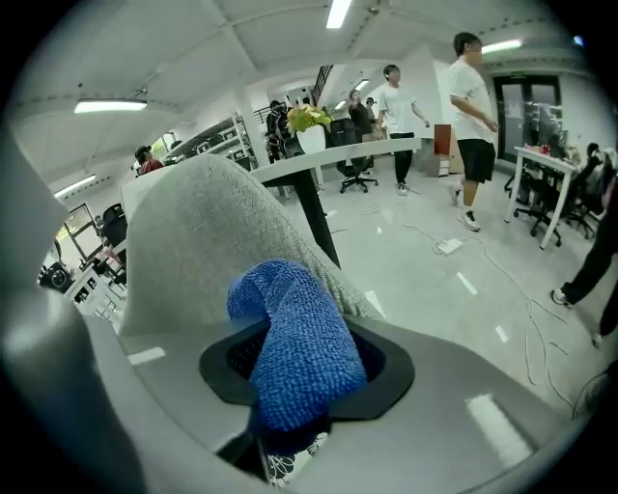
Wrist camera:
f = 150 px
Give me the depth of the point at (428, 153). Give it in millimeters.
The point at (428, 153) sits about 2044 mm away.
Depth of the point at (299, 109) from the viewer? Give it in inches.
Close to 12.0 in.
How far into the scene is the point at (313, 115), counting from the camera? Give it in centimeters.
Its depth is about 30.5 cm.
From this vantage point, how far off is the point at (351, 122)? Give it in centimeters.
It's about 155.1 cm away.
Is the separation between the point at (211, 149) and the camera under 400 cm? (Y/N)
Y
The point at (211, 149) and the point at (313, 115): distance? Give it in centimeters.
My estimate is 304.0 cm.
